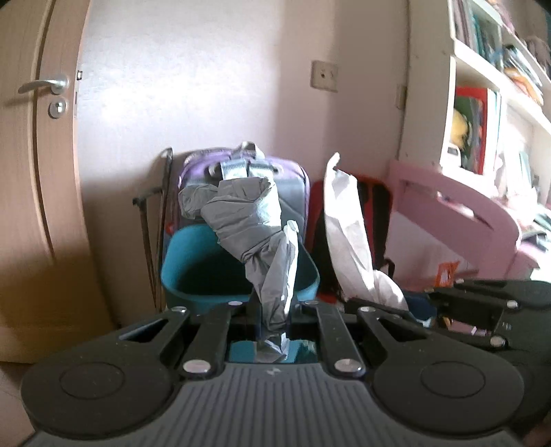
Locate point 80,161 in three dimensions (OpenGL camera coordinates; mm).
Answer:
(-566, 194, -578)

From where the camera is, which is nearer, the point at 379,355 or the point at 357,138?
the point at 379,355

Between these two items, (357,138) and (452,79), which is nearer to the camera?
(452,79)

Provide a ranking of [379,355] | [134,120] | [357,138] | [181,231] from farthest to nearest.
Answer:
[357,138], [134,120], [181,231], [379,355]

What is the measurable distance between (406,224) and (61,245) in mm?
1161

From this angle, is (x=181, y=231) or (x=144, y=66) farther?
(x=144, y=66)

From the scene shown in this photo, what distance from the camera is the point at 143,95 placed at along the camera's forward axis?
0.56 meters

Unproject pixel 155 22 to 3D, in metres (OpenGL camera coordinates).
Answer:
(-0.317, 0.556, -0.469)

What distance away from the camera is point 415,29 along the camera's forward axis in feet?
1.76

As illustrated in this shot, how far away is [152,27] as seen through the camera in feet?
1.56

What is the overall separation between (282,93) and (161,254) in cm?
55.6

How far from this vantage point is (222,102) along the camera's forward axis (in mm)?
611

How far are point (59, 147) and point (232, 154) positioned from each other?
466 millimetres

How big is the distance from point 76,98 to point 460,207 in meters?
1.00

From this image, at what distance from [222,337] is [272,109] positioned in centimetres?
67.1

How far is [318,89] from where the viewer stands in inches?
25.05

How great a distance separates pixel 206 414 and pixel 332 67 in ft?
2.56

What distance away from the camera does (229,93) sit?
0.60 metres

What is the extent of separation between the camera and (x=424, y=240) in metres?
0.93

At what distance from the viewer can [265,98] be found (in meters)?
0.63

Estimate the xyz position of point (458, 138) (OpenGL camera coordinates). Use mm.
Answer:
(547, 263, -578)

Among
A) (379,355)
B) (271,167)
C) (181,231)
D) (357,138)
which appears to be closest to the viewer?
(379,355)

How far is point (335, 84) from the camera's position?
25.07 inches
